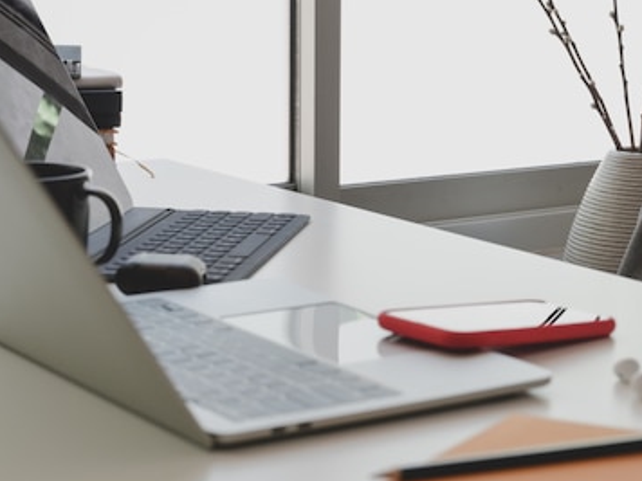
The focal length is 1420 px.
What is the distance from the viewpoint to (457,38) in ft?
9.96

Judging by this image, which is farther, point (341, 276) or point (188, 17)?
point (188, 17)

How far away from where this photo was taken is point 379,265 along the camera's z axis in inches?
51.1

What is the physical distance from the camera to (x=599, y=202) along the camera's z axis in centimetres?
285

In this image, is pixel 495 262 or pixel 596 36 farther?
pixel 596 36

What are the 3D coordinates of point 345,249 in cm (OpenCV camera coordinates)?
(2, 1, 137)

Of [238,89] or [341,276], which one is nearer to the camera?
[341,276]

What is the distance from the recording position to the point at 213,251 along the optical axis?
134cm

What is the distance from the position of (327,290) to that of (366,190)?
176 centimetres

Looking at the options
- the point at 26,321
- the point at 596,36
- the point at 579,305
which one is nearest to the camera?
the point at 26,321

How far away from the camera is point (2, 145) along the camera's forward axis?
0.70 m

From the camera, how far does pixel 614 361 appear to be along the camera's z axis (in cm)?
99

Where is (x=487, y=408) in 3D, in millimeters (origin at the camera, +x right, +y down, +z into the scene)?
(104, 105, 884)

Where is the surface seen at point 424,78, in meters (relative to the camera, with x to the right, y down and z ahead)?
(0.22, -0.35, 3.01)

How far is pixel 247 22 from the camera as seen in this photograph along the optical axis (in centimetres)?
279

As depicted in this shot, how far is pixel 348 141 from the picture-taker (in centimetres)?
296

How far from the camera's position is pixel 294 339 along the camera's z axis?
1.00 m

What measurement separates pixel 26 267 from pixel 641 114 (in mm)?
2702

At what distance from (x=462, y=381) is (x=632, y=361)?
0.11 meters

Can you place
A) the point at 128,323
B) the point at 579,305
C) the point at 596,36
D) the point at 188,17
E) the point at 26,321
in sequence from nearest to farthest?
the point at 128,323, the point at 26,321, the point at 579,305, the point at 188,17, the point at 596,36

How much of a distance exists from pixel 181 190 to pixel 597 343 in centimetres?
83

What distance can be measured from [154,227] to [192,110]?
4.24 ft

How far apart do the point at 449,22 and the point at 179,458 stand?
7.66ft
